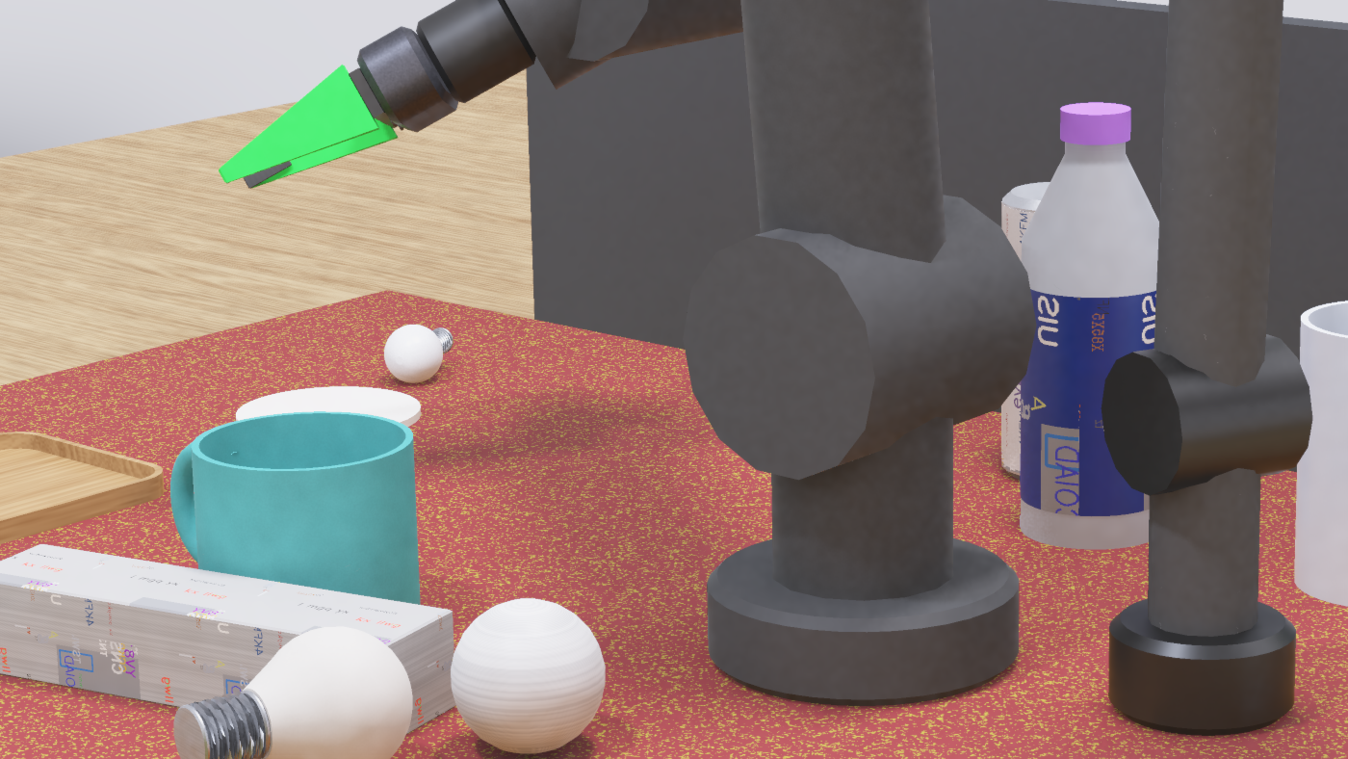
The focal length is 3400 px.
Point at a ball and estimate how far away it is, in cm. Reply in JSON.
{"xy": [528, 676], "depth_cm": 122.0}
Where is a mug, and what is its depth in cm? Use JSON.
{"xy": [303, 508], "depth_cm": 132.7}
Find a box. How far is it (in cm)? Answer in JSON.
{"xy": [191, 628], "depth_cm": 129.4}
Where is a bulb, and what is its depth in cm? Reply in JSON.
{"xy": [307, 704], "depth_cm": 119.8}
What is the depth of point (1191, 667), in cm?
124.4
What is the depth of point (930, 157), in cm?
128.4
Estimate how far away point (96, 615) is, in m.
1.32
